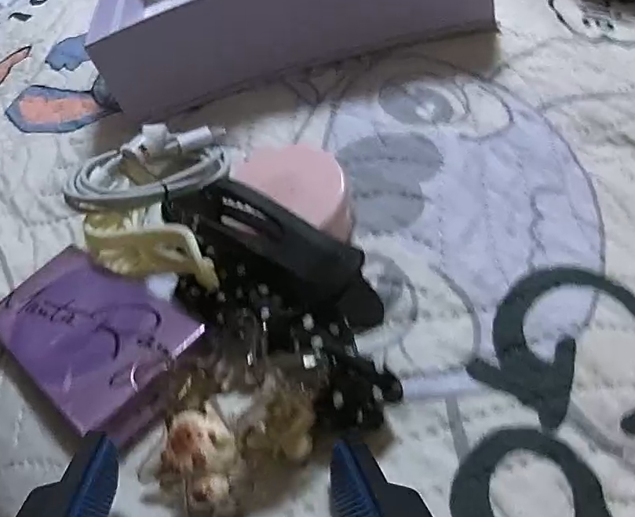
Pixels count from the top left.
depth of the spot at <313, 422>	0.118 m
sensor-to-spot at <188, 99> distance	0.246 m
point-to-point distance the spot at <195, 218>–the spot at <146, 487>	0.087 m
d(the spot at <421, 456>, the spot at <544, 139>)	0.152 m
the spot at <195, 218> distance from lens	0.156 m
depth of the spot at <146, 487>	0.122 m
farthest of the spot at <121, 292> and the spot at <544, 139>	the spot at <544, 139>
